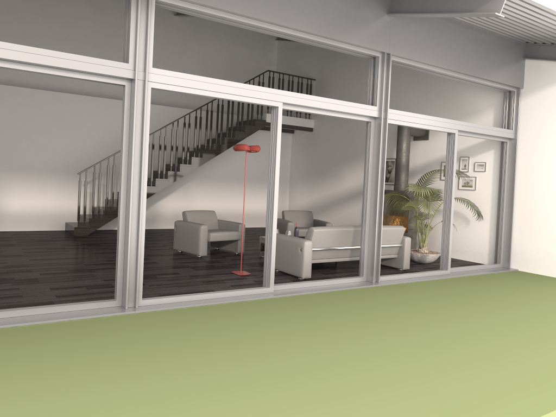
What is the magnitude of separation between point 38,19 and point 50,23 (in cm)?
25

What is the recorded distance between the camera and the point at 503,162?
324 inches

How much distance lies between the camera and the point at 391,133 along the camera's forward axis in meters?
10.6

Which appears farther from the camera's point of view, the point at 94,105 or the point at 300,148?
the point at 300,148

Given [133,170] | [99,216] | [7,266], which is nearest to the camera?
[133,170]

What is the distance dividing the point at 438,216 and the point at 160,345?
710 cm

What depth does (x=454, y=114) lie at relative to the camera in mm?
9258

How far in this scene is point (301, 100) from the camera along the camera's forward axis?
5.67m

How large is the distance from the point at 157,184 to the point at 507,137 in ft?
23.2

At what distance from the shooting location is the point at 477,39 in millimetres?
7383

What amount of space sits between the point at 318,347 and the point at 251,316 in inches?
38.2

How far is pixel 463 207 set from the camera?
9.02m

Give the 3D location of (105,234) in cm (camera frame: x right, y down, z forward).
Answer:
(-368, 95, 1025)

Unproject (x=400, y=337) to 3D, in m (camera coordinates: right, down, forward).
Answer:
(1.07, 1.29, 4.19)

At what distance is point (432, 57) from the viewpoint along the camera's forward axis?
269 inches

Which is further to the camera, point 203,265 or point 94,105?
point 94,105

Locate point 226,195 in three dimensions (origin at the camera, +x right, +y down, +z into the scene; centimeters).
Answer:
(-136, 16, 1275)

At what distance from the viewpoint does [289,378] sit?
3.21m

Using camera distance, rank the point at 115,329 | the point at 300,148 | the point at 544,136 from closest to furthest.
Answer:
the point at 115,329 < the point at 544,136 < the point at 300,148

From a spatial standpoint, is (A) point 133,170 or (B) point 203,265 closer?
(A) point 133,170

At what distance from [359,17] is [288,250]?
10.5ft

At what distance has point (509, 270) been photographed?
7.96m

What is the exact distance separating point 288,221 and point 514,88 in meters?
4.59
